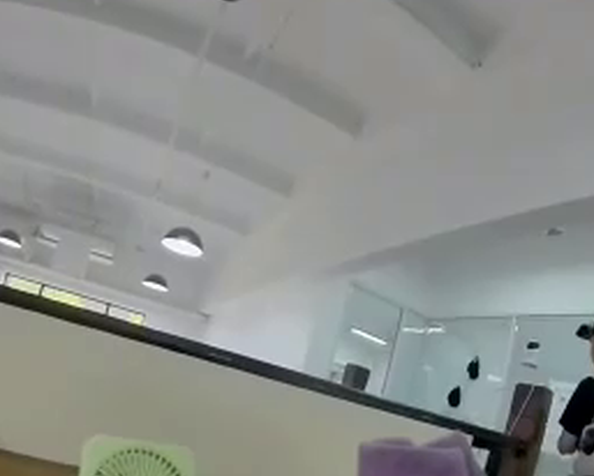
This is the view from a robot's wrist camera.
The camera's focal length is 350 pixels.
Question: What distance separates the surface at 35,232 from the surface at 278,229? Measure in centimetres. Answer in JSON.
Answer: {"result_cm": 421.4}

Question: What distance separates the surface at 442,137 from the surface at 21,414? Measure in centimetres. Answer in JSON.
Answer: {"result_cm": 312.3}

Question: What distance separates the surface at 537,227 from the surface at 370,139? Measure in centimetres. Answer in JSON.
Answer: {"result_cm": 207.5}

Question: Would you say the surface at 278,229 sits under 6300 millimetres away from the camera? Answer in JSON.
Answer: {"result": true}

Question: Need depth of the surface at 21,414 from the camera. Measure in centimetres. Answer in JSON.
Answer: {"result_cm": 42.7}

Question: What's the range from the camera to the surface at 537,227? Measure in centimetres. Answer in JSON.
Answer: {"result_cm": 204.7}

